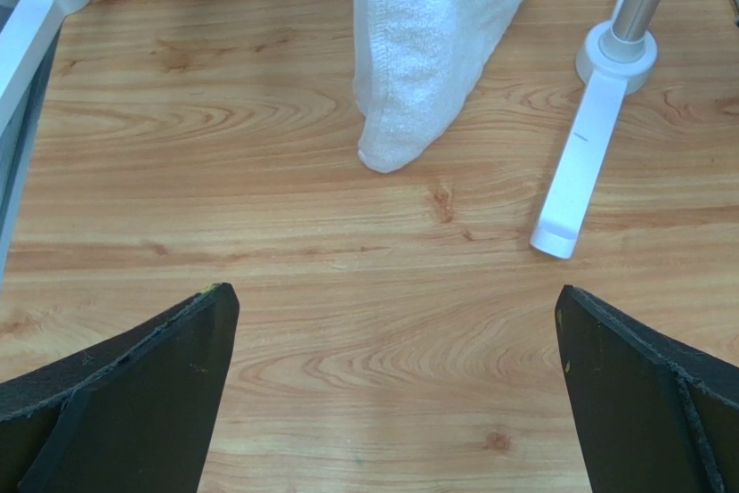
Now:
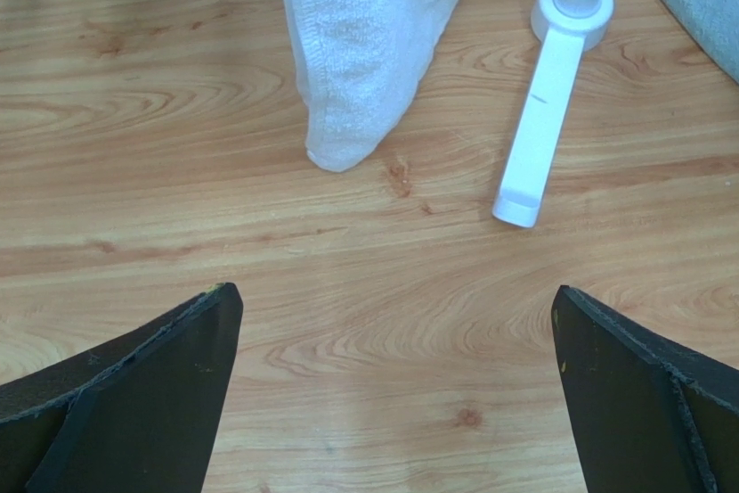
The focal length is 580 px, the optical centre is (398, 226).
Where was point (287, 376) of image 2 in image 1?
[322, 386]
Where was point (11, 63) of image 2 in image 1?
[86, 73]
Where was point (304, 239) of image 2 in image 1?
[347, 255]
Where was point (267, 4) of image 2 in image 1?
[327, 33]
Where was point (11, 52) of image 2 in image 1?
[87, 62]
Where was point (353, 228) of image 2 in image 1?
[396, 249]
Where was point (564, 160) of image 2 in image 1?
[603, 197]
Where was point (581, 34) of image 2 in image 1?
[625, 78]
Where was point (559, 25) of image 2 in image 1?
[603, 68]
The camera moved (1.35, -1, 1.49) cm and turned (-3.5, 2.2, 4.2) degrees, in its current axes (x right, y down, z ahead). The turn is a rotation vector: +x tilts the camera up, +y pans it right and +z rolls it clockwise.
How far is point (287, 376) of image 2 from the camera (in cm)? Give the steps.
Match in image 1: (322, 386)
Lens distortion: small
Without the rotation = (322, 386) rotated by (3.5, -2.2, -4.2) degrees = (311, 355)
Disparity in x = 311 − 287 = 24 px
Pixels from centre = 311 − 398 = -87 px
Depth = (focal length × move right − pixels from centre × move ahead) ÷ disparity = (580 × 1.35 − (-87) × 1.49) ÷ 24 = (783 − (-129.63)) ÷ 24 = 912.63 ÷ 24 = 38.0 cm
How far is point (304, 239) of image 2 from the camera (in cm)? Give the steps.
Match in image 1: (347, 255)
Lens distortion: small
Without the rotation = (347, 255) rotated by (3.5, -2.2, -4.2) degrees = (326, 224)
Disparity in x = 326 − 304 = 22 px
Pixels from centre = 326 − 398 = -72 px
Depth = (focal length × move right − pixels from centre × move ahead) ÷ disparity = (580 × 1.35 − (-72) × 1.49) ÷ 22 = (783 − (-107.28)) ÷ 22 = 890.28 ÷ 22 = 40.5 cm
